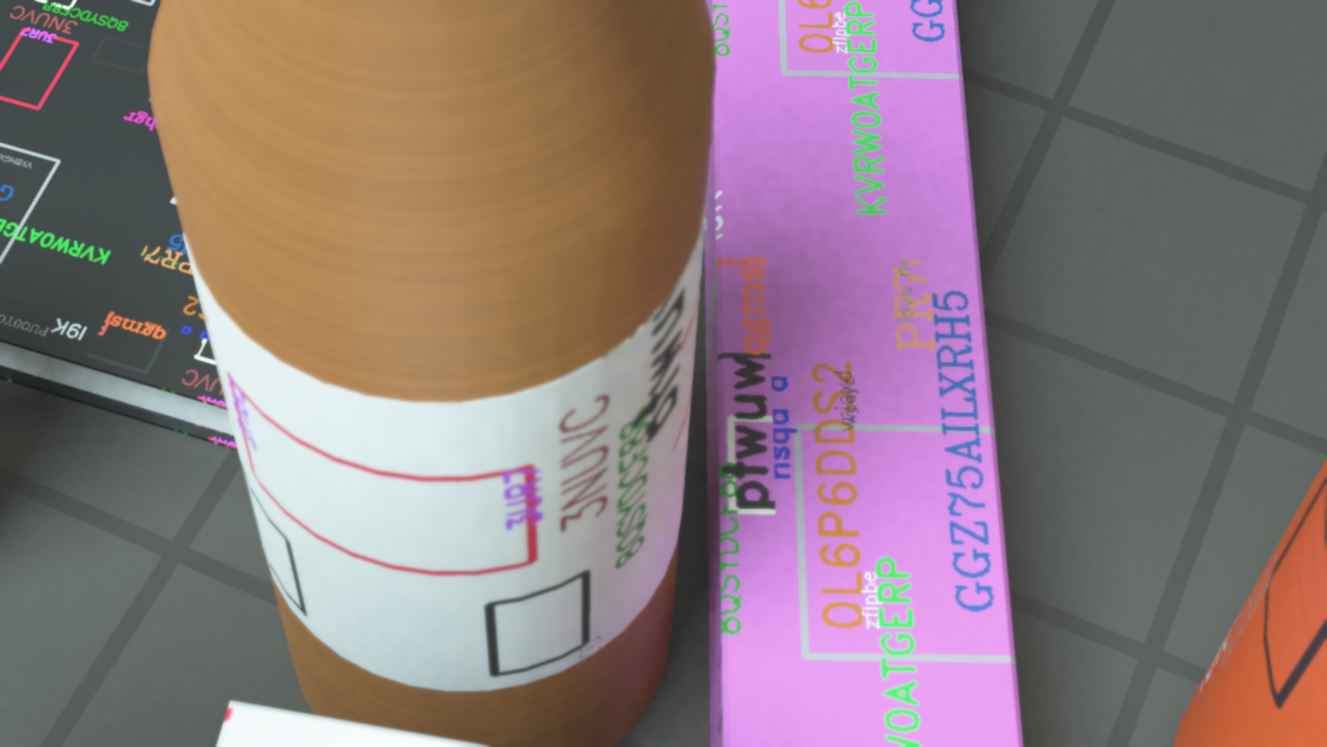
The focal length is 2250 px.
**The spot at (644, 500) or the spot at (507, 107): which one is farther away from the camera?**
the spot at (644, 500)

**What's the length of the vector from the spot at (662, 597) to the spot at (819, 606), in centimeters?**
2.2 centimetres

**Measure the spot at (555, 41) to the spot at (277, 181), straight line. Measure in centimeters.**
3.1 centimetres

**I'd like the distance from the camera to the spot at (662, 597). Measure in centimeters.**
32.2 centimetres

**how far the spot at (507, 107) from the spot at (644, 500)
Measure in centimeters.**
8.4 centimetres

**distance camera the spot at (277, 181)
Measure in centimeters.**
22.0 centimetres

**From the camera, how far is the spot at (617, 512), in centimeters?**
28.0 centimetres

